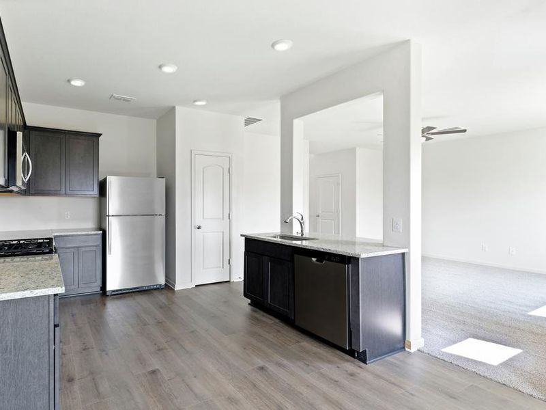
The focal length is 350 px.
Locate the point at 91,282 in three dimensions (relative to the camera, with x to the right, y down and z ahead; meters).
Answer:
(-2.44, 1.04, 4.62)

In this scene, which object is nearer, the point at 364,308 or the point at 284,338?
the point at 364,308

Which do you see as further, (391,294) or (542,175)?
(542,175)

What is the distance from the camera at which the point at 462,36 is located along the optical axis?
2928mm

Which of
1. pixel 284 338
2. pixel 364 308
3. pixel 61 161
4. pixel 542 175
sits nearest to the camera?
pixel 364 308

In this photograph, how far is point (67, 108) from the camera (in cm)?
495

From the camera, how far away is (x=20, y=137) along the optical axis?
2.42 m

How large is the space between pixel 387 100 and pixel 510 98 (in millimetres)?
2584

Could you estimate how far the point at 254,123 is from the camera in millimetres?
5843

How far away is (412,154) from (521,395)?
185cm

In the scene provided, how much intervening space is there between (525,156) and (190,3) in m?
6.54

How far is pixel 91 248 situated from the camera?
15.1 feet

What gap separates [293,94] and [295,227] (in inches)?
65.2

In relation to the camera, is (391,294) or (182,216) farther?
(182,216)

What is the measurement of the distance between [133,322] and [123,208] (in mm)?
1692

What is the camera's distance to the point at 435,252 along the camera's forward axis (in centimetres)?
782

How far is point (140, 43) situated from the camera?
9.91 feet

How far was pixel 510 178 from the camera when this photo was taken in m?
6.58

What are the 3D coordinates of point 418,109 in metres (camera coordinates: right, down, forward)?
(1.25, -0.82, 2.99)

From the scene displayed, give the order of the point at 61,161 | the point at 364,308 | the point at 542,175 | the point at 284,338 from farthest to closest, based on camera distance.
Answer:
1. the point at 542,175
2. the point at 61,161
3. the point at 284,338
4. the point at 364,308

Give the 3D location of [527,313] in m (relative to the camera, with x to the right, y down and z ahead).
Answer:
(2.85, 1.21, 3.93)

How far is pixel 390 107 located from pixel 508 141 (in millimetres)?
4867

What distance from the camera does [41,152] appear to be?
4461mm
